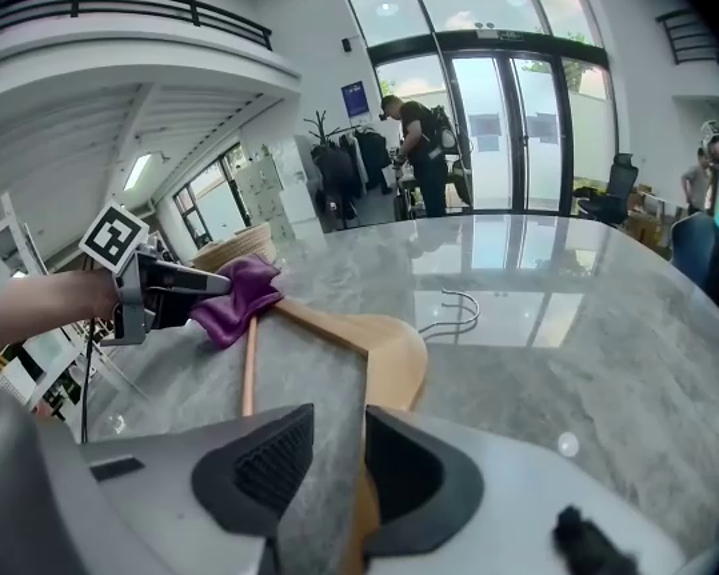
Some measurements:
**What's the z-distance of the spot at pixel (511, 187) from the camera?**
Around 2.526 m

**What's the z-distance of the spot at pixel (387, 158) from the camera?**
Around 2.453 m

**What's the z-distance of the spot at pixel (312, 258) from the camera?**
Around 0.427 m

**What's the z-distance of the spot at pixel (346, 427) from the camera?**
Around 0.115 m

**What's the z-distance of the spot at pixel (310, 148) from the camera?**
Around 2.685 m

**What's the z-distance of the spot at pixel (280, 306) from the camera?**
Around 0.251 m

